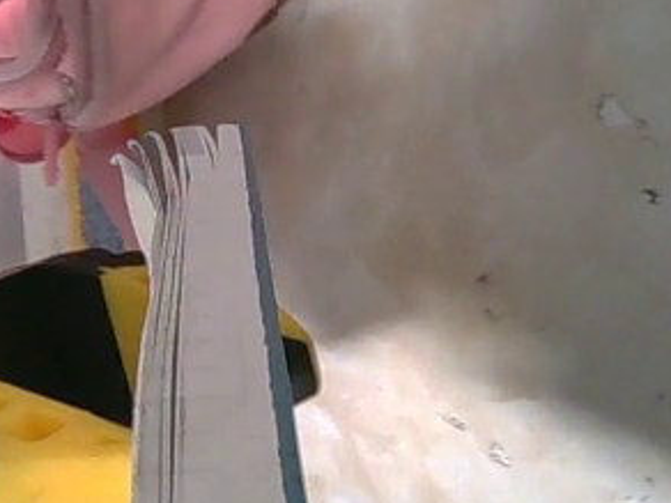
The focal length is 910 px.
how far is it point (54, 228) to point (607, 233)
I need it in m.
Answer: Around 0.497 m
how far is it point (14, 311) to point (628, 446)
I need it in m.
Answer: Around 0.149 m
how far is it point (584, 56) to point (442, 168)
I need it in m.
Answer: Around 0.050 m
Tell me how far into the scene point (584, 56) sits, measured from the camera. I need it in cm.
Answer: Around 17.9 cm
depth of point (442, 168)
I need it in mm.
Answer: Around 221 mm
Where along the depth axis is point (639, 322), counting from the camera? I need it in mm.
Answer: Around 171 mm
